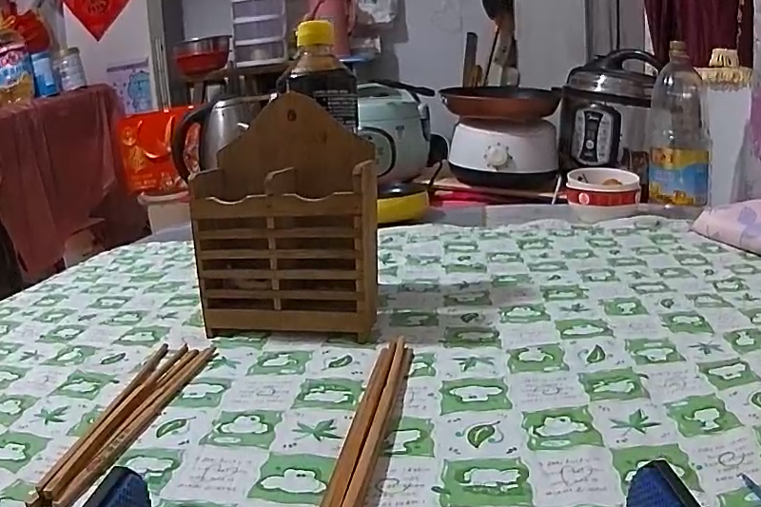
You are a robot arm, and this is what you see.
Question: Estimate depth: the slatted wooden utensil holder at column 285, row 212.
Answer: Close to 17.6 in.

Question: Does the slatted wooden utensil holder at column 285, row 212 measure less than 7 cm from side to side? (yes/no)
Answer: No

